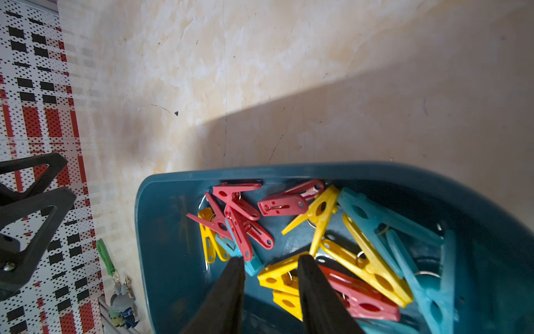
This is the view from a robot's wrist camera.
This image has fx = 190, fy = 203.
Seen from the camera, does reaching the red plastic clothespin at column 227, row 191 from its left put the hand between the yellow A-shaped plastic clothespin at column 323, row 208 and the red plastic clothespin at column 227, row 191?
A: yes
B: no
B
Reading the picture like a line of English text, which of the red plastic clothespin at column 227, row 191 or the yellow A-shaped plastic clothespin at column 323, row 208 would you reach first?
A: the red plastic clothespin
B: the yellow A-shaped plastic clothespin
A
